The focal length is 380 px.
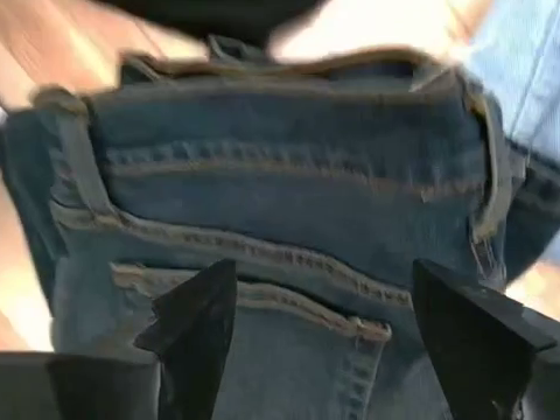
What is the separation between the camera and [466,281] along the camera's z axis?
8.7cm

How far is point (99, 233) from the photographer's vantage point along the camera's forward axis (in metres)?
0.201

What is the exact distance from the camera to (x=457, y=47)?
0.727 ft

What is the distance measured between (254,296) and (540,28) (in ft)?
0.632

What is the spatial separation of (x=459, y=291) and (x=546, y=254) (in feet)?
0.620

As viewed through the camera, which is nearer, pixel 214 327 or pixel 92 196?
pixel 214 327

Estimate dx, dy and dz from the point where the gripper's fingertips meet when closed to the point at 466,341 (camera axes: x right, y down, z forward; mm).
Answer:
(27, 8, -31)

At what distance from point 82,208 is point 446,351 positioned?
0.184m

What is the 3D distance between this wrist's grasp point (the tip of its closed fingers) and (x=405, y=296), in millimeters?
71

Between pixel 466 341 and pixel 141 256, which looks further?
pixel 141 256

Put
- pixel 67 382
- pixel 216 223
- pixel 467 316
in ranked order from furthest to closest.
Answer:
pixel 216 223
pixel 467 316
pixel 67 382

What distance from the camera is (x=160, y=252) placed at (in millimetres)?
197

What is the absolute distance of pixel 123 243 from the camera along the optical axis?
0.658 feet

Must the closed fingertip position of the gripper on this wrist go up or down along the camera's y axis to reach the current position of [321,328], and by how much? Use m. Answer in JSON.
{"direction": "down", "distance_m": 0.039}

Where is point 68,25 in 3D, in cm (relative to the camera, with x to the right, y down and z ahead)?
(-13.7, -12.0, 24.4)

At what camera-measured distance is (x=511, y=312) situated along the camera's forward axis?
0.233 ft

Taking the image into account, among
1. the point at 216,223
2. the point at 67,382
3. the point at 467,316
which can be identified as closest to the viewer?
the point at 67,382

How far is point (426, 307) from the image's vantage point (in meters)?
0.094

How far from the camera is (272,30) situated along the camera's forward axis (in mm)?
231

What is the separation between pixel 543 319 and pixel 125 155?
0.565 feet

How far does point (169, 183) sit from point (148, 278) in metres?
0.057

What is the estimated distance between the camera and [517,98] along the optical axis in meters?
0.190

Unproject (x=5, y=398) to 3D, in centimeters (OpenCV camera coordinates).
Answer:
(-2.5, 1.7, 3.5)

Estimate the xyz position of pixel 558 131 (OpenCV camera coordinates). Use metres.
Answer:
(0.137, -0.039, 0.183)

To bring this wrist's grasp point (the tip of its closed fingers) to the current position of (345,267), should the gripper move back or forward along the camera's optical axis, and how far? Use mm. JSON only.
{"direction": "forward", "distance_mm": 61}

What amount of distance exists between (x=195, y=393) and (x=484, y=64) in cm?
20.8
